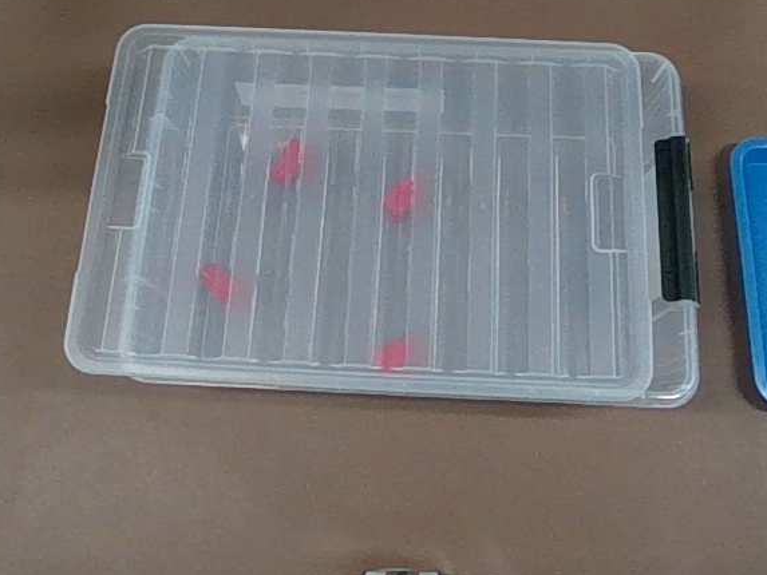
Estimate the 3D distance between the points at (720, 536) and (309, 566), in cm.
45.9
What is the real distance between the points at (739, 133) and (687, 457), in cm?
42.0
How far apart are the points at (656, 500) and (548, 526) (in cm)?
12.6
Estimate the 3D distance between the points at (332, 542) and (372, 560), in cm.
4.9
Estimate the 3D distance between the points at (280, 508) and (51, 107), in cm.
60.3
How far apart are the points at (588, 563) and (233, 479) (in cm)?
40.9
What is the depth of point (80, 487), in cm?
101.5
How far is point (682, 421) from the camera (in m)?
1.025
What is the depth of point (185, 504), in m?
1.008
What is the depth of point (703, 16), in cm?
121.8
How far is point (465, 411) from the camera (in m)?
1.034
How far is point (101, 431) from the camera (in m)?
1.039
